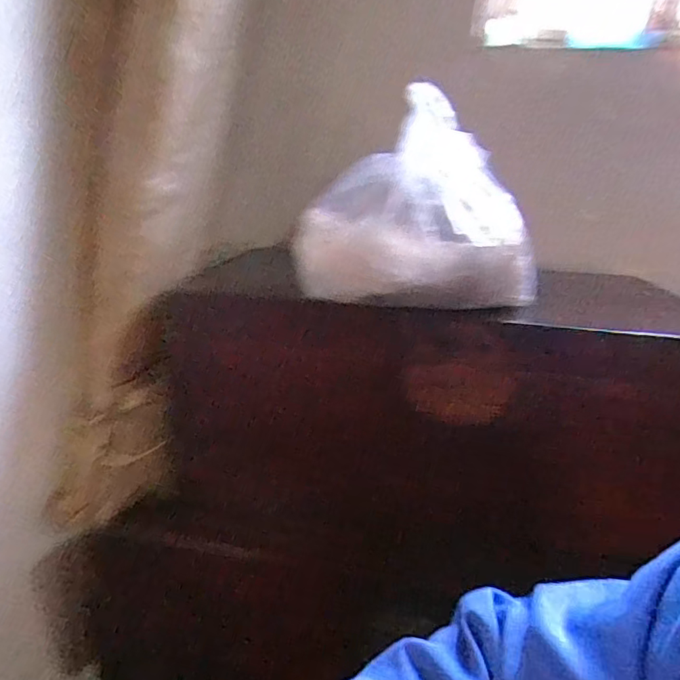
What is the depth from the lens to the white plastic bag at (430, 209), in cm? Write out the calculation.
Opposite edges: (291, 243), (531, 243)
True span across the view ~ 30.3 cm
Span in pixels = 531 - 291 = 240 px
Focal length ~ 510 px
Depth = focal length * true span / span in pixels = 510 * 30.3 / 240 = 64.4 cm
